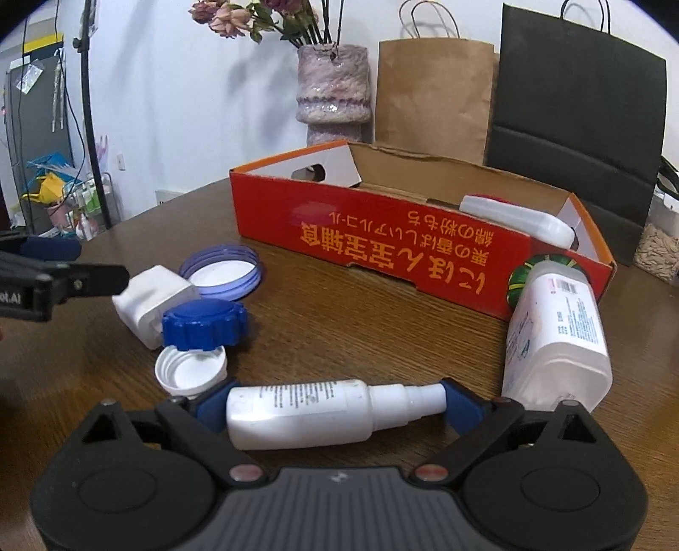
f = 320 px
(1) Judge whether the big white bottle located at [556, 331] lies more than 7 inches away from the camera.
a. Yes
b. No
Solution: b
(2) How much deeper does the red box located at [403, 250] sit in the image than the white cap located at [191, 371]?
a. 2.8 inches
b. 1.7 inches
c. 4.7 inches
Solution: a
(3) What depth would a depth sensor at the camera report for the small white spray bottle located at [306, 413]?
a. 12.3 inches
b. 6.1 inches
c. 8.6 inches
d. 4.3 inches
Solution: d
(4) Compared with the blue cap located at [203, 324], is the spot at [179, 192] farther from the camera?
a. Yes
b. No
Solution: a
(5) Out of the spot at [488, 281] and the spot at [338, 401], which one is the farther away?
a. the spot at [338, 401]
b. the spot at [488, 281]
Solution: b
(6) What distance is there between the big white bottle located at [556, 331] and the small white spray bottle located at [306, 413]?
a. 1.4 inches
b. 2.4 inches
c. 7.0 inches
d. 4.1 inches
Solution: d
